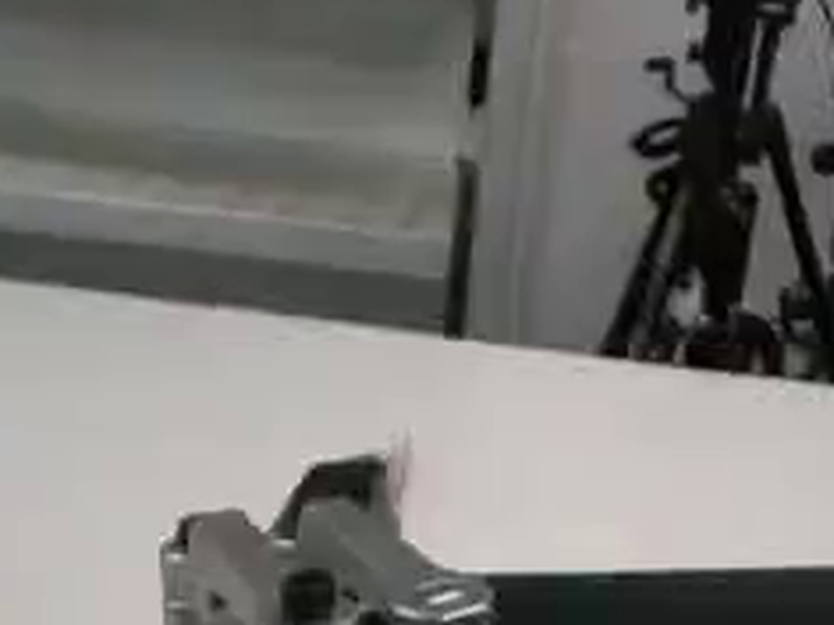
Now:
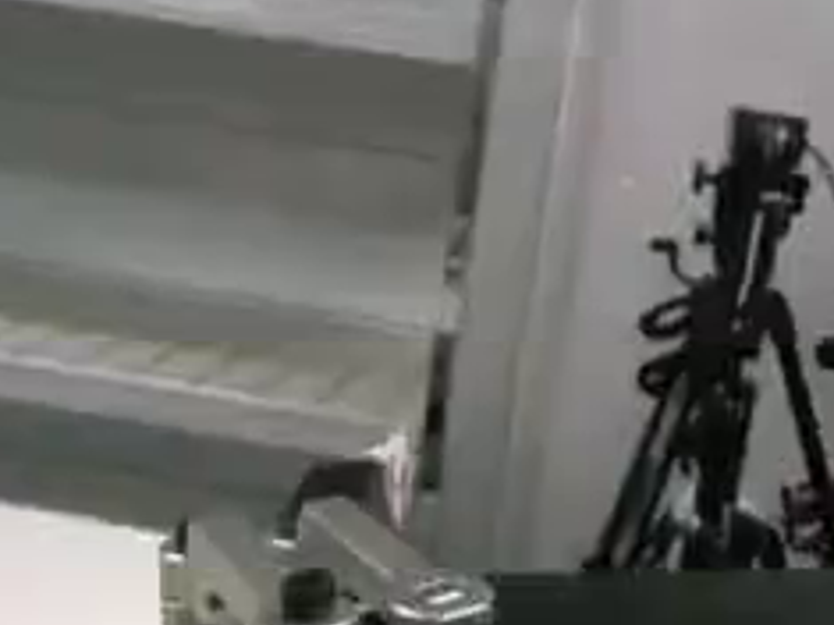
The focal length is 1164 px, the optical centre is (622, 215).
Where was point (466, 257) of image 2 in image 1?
[484, 88]
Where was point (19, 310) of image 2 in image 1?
[29, 151]
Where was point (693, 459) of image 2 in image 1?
[696, 269]
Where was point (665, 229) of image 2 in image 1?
[660, 49]
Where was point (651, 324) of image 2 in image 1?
[644, 144]
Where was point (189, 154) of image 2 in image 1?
out of view
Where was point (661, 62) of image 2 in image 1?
out of view
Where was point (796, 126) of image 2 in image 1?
out of view
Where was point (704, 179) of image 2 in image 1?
out of view
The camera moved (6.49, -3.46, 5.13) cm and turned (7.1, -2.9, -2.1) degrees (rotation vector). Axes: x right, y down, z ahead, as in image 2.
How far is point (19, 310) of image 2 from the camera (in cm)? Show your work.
Same point in image 1: (29, 151)
Lens distortion: small
Without the rotation = (29, 151) rotated by (-7.1, 2.9, 2.1) degrees = (102, 275)
Parallax in x = 102 − 19 = 83 px
Pixels from centre = 102 − 622 = -520 px
Depth = (focal length × move right − pixels from centre × move ahead) ÷ parallax = (1164 × 6.49 − (-520) × 5.13) ÷ 83 = (7554.36 − (-2667.6)) ÷ 83 = 10221.96 ÷ 83 = 123.2 cm
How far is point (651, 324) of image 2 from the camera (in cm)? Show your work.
Same point in image 1: (644, 144)
Lens distortion: small
Without the rotation = (644, 144) rotated by (-7.1, 2.9, 2.1) degrees = (703, 290)
Parallax in x = 703 − 651 = 52 px
Pixels from centre = 703 − 622 = 81 px
Depth = (focal length × move right − pixels from centre × move ahead) ÷ parallax = (1164 × 6.49 − 81 × 5.13) ÷ 52 = (7554.36 − 415.53) ÷ 52 = 7138.83 ÷ 52 = 137.3 cm
